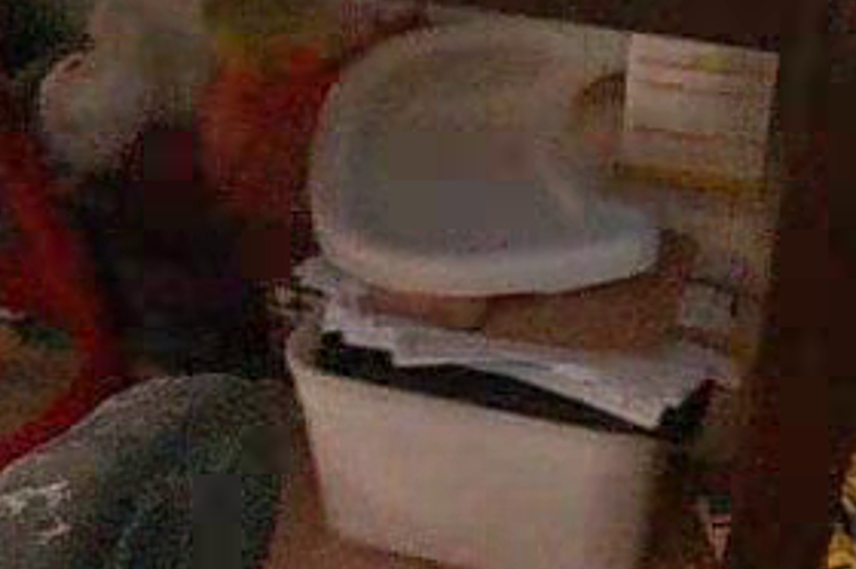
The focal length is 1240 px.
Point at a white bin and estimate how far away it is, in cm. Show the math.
Location: (533, 500)
Edges: (311, 426), (645, 536)
Apparent size = √((645 − 311)² + (536 − 426)²) = 352 px
Physical size ≈ 29.0 cm
Depth = focal length × physical size ÷ apparent size = 1240 × 29.0 ÷ 352 = 102.2 cm
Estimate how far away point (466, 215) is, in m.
1.021
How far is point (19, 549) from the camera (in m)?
0.069
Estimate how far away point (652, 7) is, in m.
0.543
